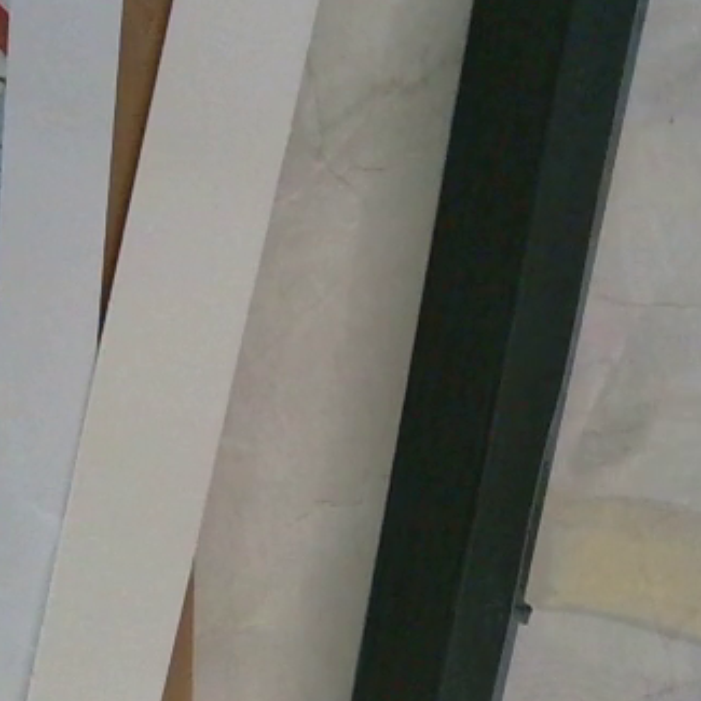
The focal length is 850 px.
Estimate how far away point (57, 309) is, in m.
0.131
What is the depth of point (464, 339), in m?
0.159
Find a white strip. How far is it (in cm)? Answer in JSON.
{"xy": [244, 7], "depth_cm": 13.4}
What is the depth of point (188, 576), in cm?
15.4
